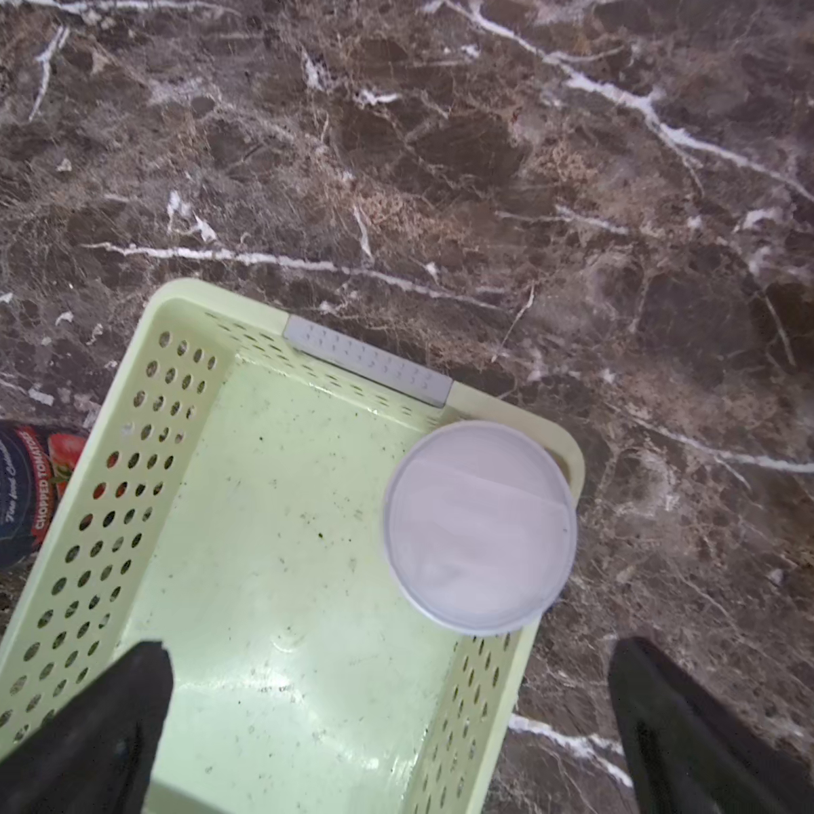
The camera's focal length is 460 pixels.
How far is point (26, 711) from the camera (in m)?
0.219
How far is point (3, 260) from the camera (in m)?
0.311
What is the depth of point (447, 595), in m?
0.152
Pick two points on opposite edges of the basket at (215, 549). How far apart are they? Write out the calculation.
Actual size ≈ 20.7 cm
Edge pixels: (49, 534), (508, 718)
Apparent size = √((508 − 49)² + (718 − 534)²) = 495 px
